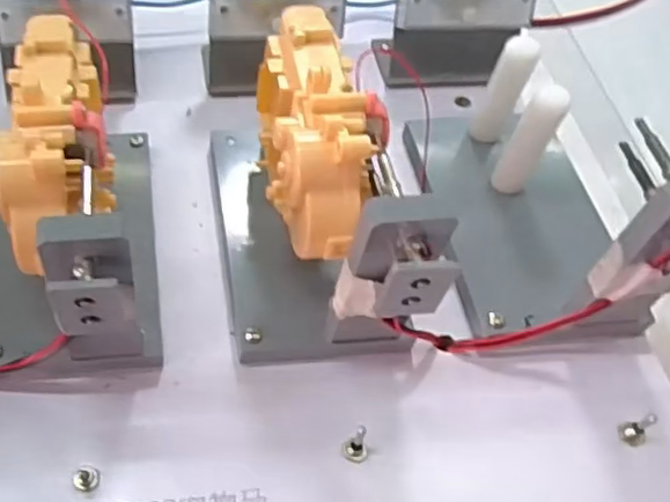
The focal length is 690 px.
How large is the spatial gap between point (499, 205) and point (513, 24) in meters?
0.095

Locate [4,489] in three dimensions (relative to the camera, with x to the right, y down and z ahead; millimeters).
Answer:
(-114, 83, 219)

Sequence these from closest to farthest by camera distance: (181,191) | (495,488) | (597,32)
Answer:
1. (495,488)
2. (181,191)
3. (597,32)

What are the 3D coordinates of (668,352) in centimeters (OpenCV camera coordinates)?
(12.8, 4.2, 31.0)

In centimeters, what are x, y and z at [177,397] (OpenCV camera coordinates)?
(-6.1, 5.6, 25.5)

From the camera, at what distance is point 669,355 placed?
1.014ft

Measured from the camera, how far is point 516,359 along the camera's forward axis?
0.965ft

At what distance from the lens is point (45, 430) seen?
23.5 centimetres

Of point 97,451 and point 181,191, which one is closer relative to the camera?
point 97,451

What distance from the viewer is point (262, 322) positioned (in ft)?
0.896

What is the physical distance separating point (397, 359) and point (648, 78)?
1.161ft

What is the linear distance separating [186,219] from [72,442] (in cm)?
11.3

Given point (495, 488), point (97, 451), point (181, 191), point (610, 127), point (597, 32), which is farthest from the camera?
point (597, 32)

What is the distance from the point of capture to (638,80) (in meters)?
0.537

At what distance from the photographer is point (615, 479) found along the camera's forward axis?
27.3cm

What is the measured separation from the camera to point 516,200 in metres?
0.333

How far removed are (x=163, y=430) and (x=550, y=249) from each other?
0.179 m

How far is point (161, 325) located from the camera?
27.1 centimetres

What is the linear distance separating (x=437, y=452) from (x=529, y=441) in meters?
0.036

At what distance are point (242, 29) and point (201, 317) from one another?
14.4cm

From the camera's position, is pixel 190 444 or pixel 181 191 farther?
pixel 181 191

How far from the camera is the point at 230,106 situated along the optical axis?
35.2 cm

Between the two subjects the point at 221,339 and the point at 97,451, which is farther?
the point at 221,339
